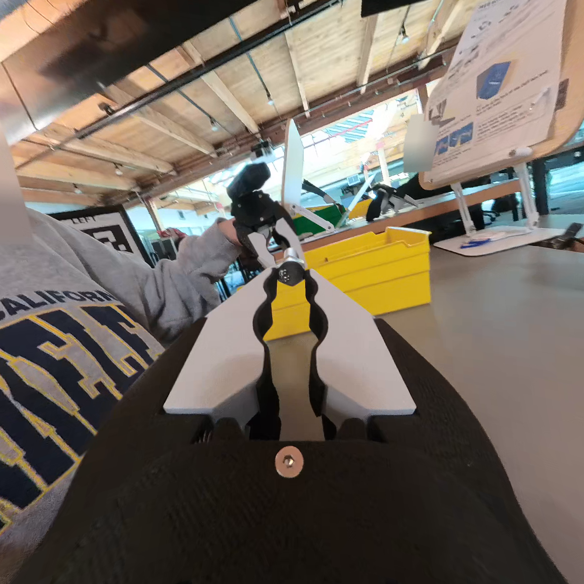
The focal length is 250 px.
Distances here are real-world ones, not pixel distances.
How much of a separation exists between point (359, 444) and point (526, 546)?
30 mm

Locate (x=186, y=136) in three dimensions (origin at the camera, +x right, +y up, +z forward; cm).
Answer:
(-212.8, 313.8, 493.2)

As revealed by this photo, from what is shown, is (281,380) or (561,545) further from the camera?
(281,380)

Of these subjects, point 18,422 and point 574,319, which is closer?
point 18,422

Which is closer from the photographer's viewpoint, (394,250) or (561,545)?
(561,545)

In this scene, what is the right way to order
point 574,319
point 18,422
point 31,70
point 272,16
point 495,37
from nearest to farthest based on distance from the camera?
point 18,422, point 574,319, point 495,37, point 31,70, point 272,16

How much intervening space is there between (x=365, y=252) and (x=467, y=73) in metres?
0.522

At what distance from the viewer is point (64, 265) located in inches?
12.20

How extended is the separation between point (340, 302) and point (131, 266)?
44.8 centimetres

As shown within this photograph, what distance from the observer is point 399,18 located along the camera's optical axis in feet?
12.682

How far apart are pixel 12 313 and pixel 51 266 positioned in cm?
8.8

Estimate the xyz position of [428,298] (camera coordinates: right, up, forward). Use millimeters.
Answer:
(196, -10, 351)

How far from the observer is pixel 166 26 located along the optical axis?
6.028 ft

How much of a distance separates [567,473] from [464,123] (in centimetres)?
65.8

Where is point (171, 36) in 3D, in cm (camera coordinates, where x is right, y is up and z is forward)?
(-91.8, 194.6, 186.5)

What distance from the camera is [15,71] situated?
208.3cm

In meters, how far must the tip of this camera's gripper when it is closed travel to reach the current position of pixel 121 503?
0.124

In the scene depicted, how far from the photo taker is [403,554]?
3.9 centimetres

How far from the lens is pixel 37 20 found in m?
1.791

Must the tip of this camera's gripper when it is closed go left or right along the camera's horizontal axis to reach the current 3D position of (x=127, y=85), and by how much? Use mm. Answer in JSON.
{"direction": "left", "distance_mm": 2295}

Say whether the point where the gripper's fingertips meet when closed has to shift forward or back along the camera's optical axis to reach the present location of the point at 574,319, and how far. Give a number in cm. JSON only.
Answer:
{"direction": "forward", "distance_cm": 7.8}

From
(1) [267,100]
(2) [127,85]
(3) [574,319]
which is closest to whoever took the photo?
(3) [574,319]

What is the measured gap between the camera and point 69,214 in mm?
808

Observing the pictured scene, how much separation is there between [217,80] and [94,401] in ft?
16.143

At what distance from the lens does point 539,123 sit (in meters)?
0.403

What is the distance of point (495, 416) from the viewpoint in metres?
0.167

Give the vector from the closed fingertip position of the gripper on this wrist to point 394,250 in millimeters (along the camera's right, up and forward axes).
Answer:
(137, 42, 175)
